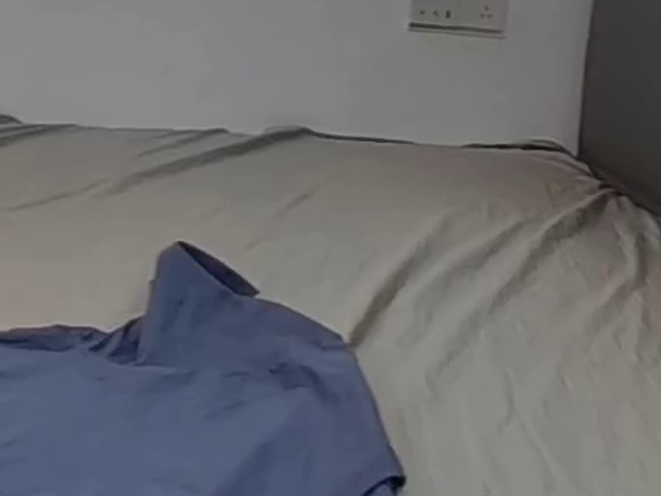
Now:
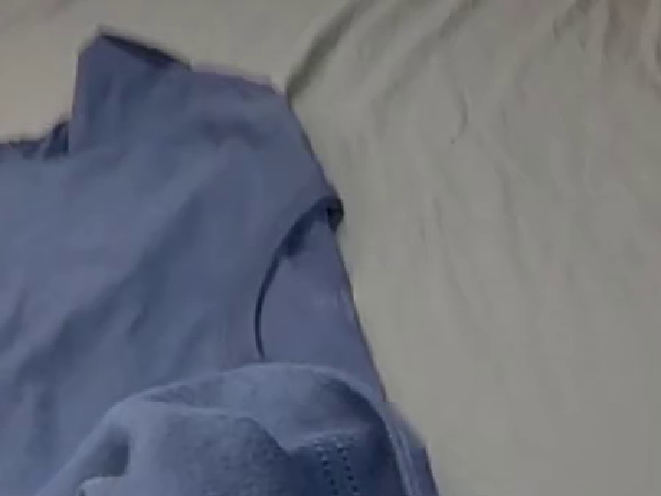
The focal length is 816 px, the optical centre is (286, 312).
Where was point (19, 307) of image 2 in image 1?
out of view
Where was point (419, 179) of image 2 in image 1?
[470, 461]
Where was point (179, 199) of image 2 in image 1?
[251, 439]
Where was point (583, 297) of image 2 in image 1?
out of view
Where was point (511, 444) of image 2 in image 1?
out of view
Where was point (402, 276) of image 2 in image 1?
out of view
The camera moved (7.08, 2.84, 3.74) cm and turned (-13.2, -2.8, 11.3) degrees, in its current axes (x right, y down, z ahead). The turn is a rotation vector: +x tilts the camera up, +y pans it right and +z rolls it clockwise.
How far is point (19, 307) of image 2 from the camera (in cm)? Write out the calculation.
Same point in image 1: out of view, so can't triangulate
Estimated depth ≈ 42.1 cm
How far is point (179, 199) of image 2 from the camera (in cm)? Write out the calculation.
Same point in image 1: (251, 439)
Lens distortion: small
With the camera's turn undone = (251, 439) rotated by (13.2, 2.8, -11.3) degrees = (298, 251)
Parallax in x = 298 - 179 = 119 px
Pixels from centre = 298 - 286 = 12 px
Depth = (focal length · move right - pixels from centre · move ahead) / parallax = (816 · 7.08 - 12 · 3.74) / 119 = (5777.28 - 44.88) / 119 = 5732.4 / 119 = 48.2 cm
